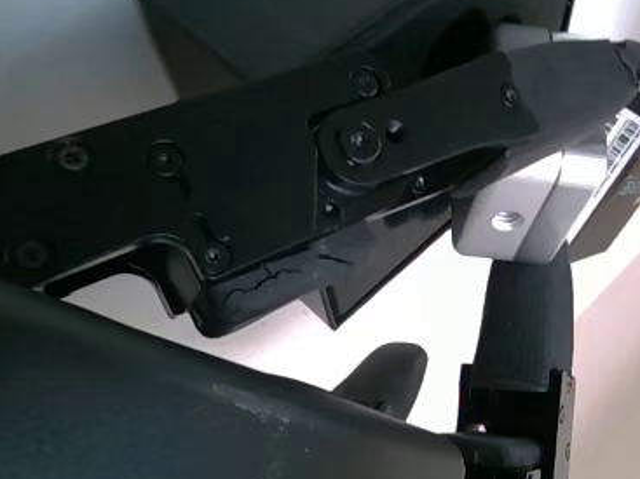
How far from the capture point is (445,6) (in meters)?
0.120

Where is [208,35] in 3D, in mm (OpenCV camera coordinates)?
(-18, -33, 117)

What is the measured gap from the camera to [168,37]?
128 mm

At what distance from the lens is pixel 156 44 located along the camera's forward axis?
0.444 ft

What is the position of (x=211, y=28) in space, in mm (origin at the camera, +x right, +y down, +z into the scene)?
(-17, -35, 118)

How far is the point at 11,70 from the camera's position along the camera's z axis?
12.1 cm

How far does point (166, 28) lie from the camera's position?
12.6cm

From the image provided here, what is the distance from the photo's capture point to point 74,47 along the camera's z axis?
0.125 metres

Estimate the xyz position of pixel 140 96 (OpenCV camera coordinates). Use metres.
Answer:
(-0.034, -0.028, 0.140)

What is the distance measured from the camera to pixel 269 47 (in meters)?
0.113

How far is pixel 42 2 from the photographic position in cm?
11.7

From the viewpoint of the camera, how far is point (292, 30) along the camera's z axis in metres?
0.115
